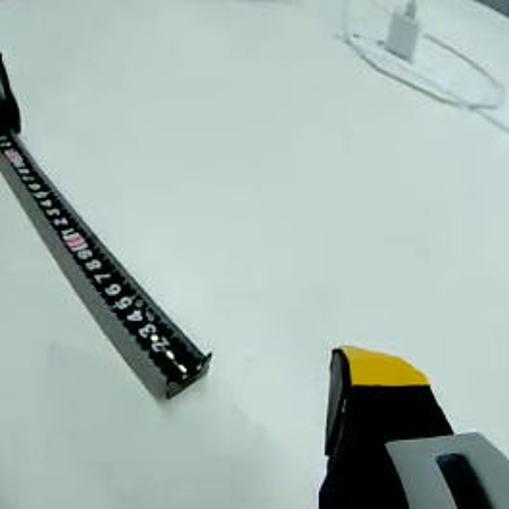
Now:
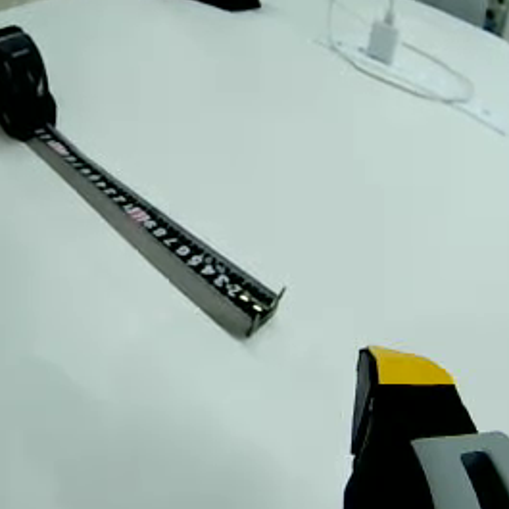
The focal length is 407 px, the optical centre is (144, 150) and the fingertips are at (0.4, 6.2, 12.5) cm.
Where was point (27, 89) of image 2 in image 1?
out of view
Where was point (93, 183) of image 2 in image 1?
[38, 201]
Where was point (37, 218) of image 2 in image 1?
out of view
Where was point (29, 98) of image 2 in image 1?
out of view
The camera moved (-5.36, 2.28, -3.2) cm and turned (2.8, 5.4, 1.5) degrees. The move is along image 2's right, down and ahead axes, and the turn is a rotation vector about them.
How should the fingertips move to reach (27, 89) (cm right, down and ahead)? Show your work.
Match in image 1: out of view, so can't triangulate
Depth ≈ 31.4 cm
Right of the camera ≈ -9.3 cm
Down from the camera ≈ -4.9 cm
From the fingertips = (right, down, depth) − fingertips = (-9.3, -4.9, 31.4) − (0.4, 6.2, 12.5) = (-9.7, -11.1, 18.9) cm
Would the fingertips close on that exact spot? no
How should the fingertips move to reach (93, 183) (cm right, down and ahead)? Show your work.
Match in image 1: (38, 201)
Lens distortion: small
With the camera's turn undone = (38, 201) rotated by (-2.8, -5.4, -1.5) degrees = (-3, 227)
Disparity in x = -3 − 93 = -96 px
Pixels from centre = -3 − 144 = -147 px
Depth = (focal length × move right − pixels from centre × move ahead) / disparity = (407 × (-5.36) − (-147) × (-3.2)) / (-96) = (-2181.52 − 470.4) / (-96) = -2651.92 / (-96) = 27.6 cm
Right of the camera = (x − centre x) × depth / focal length = (93 − 144) × 27.6 / 407 = -3.5 cm
Down from the camera = (y − centre y) × depth / focal length = (183 − 150) × 27.6 / 407 = 2.2 cm
From the fingertips = (right, down, depth) − fingertips = (-3.5, 2.2, 27.6) − (0.4, 6.2, 12.5) = (-3.9, -4.0, 15.1) cm
Would the fingertips close on that exact spot? no
